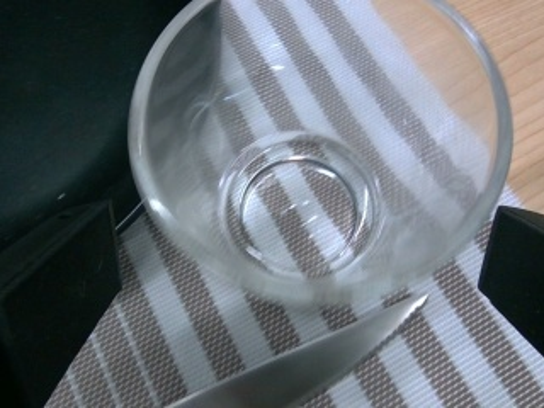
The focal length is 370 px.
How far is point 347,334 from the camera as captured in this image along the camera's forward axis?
0.136 metres

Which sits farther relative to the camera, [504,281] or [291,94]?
[291,94]

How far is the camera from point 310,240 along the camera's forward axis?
15.0 cm

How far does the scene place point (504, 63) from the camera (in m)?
0.170

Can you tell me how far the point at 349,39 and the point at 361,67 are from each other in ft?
0.052

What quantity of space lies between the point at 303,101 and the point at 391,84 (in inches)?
1.61

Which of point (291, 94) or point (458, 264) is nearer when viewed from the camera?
point (458, 264)

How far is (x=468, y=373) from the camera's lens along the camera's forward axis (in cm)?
13.4

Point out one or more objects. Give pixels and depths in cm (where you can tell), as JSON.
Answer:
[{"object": "striped placemat", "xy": [449, 357], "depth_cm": 13.6}, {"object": "silvery blade", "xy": [313, 378], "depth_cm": 13.3}, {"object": "black plate", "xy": [7, 102], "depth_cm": 16.1}, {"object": "clear empty glass", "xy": [313, 170]}]

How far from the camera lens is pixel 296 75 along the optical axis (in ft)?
0.559

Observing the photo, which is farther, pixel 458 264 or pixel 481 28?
pixel 481 28

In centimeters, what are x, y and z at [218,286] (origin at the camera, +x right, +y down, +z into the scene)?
(-2.1, 3.3, 14.6)

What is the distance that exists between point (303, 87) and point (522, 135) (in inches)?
3.83

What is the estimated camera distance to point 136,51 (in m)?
0.166

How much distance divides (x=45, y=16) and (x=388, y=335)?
0.208 meters

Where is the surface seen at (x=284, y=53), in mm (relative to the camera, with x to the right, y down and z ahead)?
(6, -71, 174)

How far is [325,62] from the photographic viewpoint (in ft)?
0.565

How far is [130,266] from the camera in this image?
0.149 metres
